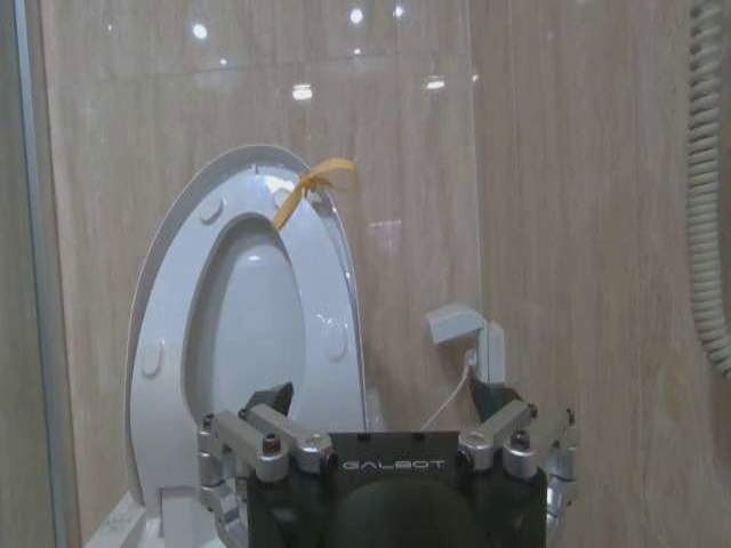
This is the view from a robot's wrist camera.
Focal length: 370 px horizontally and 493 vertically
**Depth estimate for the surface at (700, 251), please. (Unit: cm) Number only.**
30.1

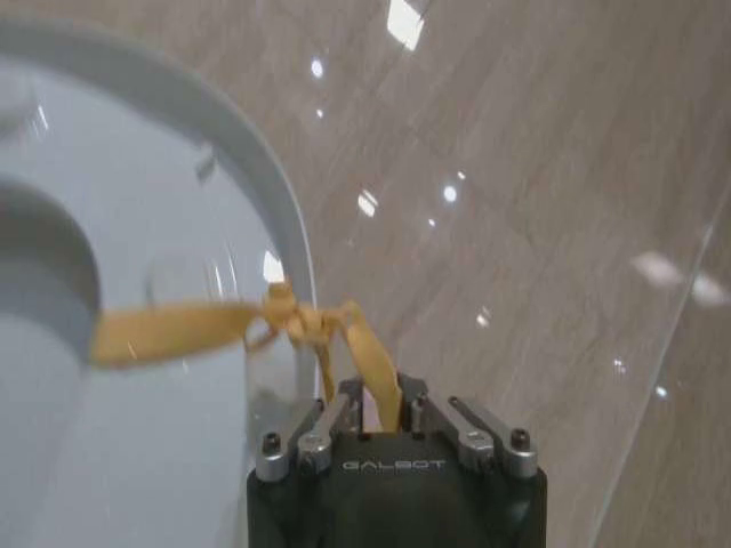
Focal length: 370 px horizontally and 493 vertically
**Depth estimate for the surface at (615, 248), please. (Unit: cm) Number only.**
79.3

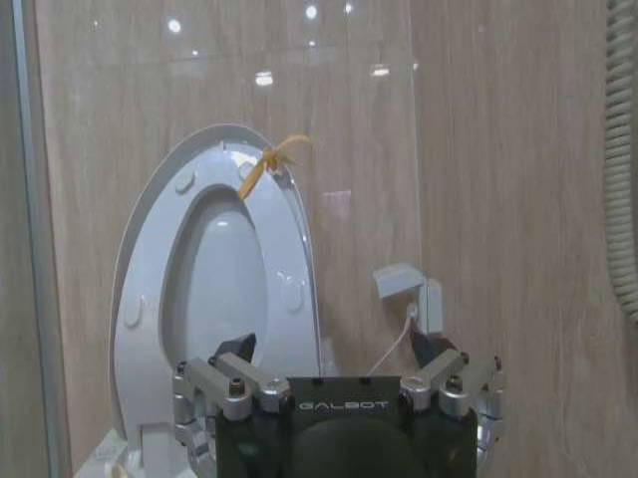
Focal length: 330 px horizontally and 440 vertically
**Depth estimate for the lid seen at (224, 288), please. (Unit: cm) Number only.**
66.4

